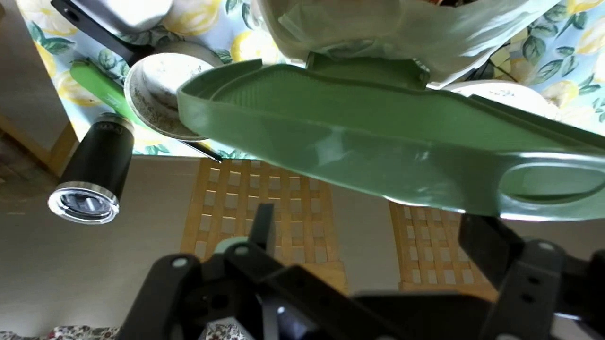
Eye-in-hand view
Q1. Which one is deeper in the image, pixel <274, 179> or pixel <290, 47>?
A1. Pixel <274, 179>.

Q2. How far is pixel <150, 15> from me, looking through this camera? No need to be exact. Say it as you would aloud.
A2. Four hundred sixty-seven millimetres.

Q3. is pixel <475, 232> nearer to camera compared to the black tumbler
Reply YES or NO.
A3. YES.

